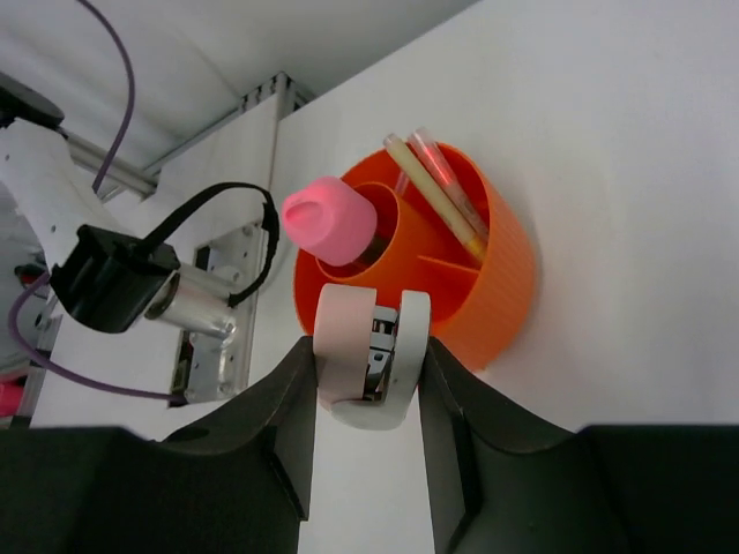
In this photo, of the spot at (632,464) and the spot at (560,186), the more distant one is the spot at (560,186).
Between the spot at (626,135) and the spot at (359,315), the one closer to the camera is the spot at (359,315).
Comparing the spot at (696,109) and the spot at (407,233), the smaller distance from the camera belongs to the spot at (407,233).
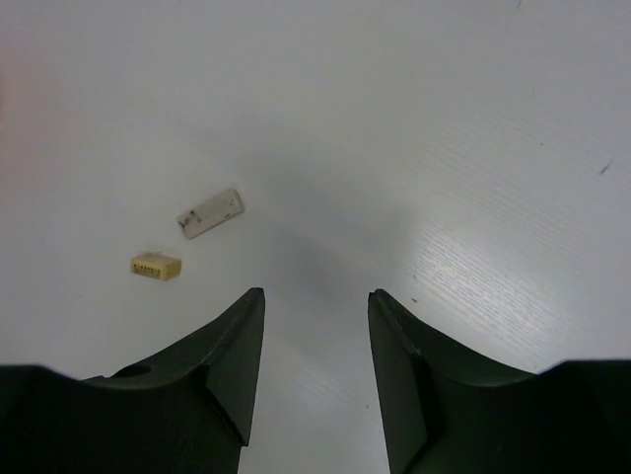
In this photo, of the spot at (23,271) and the spot at (37,425), the more distant one is the spot at (23,271).
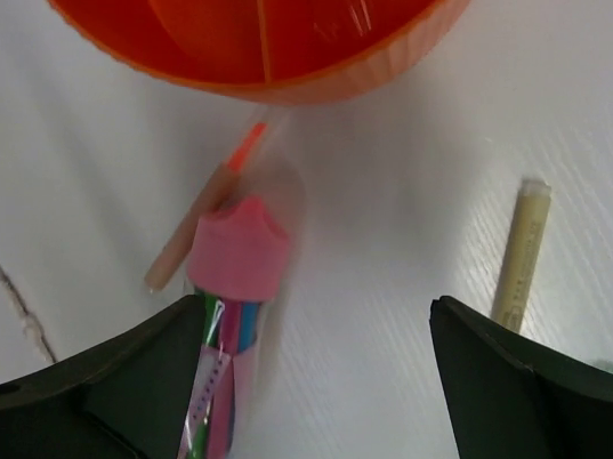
In this photo, of the spot at (477,456) and the spot at (295,380), the more distant one is the spot at (295,380).
